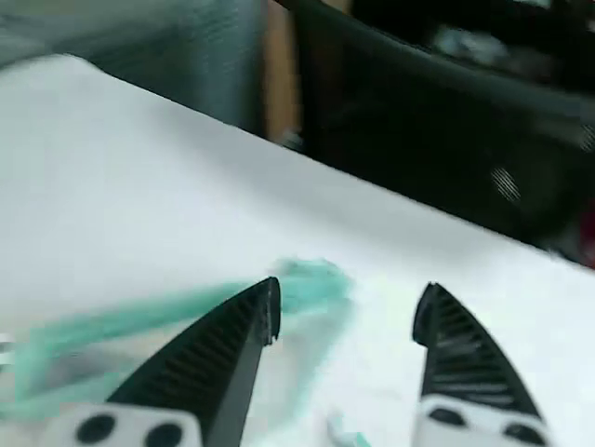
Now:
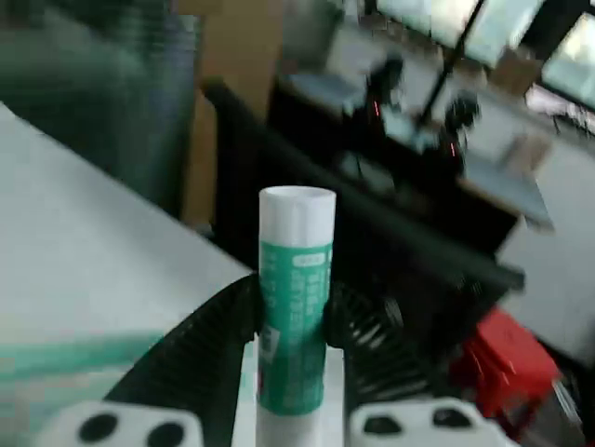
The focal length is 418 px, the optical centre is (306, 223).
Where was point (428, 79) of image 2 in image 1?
out of view
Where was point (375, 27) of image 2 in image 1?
out of view
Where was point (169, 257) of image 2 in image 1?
[259, 173]
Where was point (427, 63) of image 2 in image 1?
out of view
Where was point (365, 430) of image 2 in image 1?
on the gripper
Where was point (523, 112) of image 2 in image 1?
out of view
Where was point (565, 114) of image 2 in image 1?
out of view
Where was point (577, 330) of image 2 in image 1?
out of view
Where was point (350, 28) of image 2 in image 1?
out of view
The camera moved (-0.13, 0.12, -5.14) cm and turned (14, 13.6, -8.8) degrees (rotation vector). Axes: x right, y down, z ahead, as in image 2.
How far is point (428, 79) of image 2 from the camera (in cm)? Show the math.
Match in image 1: out of view, so can't triangulate
Estimated depth ≈ 205.3 cm
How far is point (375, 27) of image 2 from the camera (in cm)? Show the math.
Match in image 1: out of view, so can't triangulate
Estimated depth ≈ 214.4 cm
